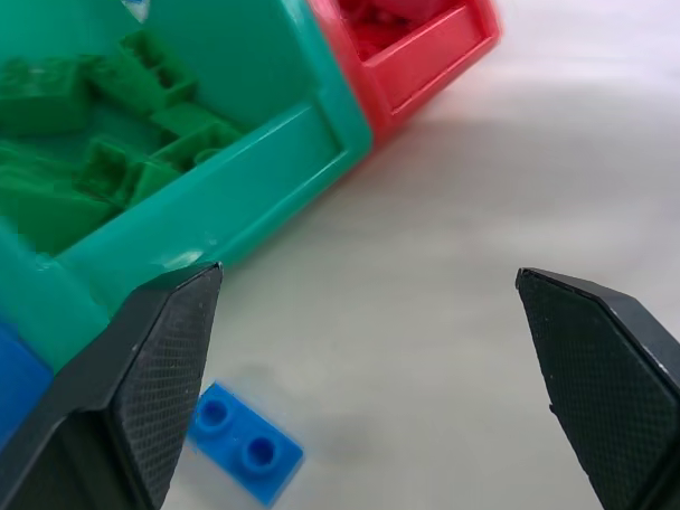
### Estimate the camera's range to the spot at [224, 447].
11.7 centimetres.

### Estimate the camera's range to the block @ [247, 444].
11.7 centimetres.

### Estimate the camera's range to the spot at [187, 239].
12.8 centimetres.

### Estimate the camera's range to the spot at [362, 199].
18.2 centimetres.

### Estimate the camera's range to the spot at [613, 437].
6.9 centimetres.

### Estimate the camera's range to the spot at [550, 355].
8.7 centimetres.

